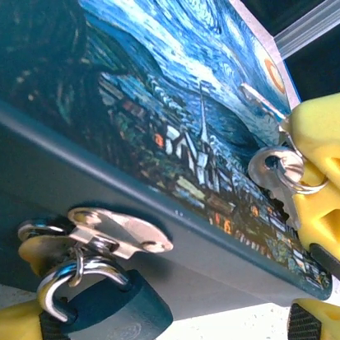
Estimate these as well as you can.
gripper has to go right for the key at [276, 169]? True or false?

true

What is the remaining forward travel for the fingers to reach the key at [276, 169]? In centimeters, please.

1.3

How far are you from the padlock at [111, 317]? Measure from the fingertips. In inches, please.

1.0

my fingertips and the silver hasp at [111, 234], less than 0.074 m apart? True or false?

true

